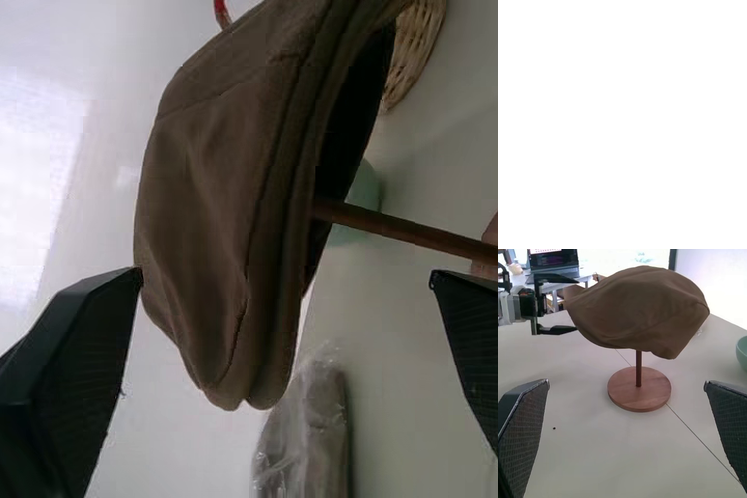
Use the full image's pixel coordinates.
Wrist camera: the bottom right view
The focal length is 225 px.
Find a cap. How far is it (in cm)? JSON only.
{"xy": [637, 308], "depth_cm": 33.6}
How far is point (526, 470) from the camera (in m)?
0.075
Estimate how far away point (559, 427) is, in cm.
43.0
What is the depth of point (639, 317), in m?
0.337
